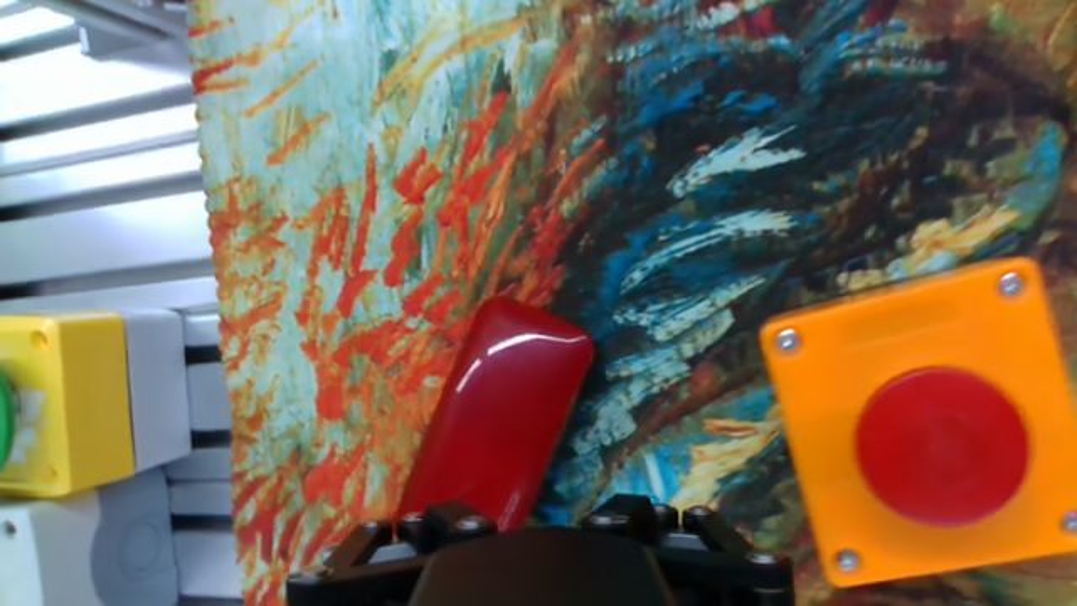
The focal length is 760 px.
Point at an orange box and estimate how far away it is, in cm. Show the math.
Pixel: (917, 367)
Opposite edges: (895, 284), (966, 567)
Size in pixels = √((966 − 895)² + (567 − 284)²) = 292 px
True size ≈ 7.9 cm
Distance = focal length × true size ÷ size in pixels = 760 × 7.9 ÷ 292 = 20.6 cm
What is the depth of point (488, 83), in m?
0.306
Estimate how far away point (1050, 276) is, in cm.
25.1
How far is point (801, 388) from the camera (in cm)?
21.6
